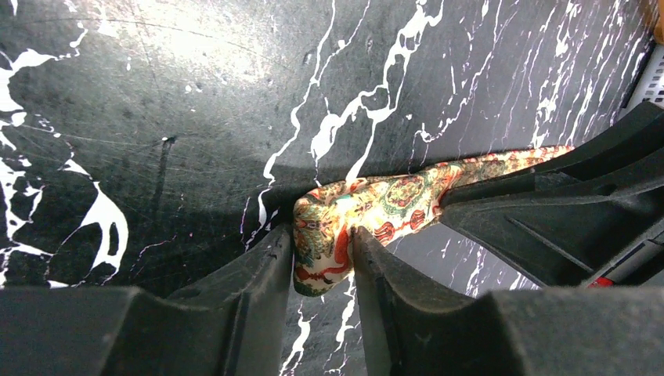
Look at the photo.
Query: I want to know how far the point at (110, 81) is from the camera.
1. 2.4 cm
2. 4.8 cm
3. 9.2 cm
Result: 3
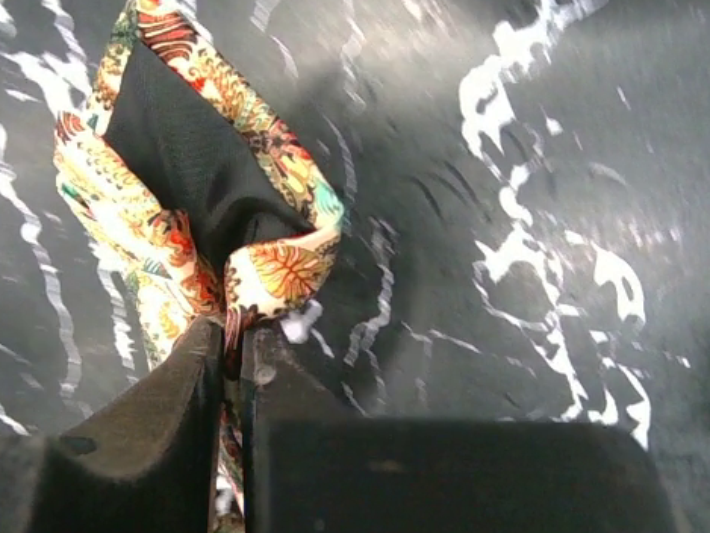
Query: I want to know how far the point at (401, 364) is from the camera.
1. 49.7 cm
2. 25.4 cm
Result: 2
